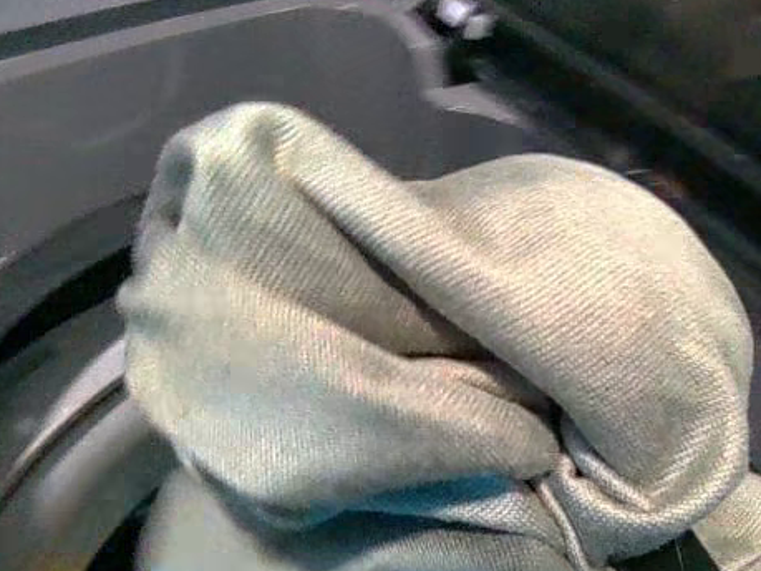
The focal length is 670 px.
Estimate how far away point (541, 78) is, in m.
0.27
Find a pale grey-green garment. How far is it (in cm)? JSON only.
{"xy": [456, 392], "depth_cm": 7.2}
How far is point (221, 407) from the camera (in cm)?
7.6
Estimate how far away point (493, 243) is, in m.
0.07
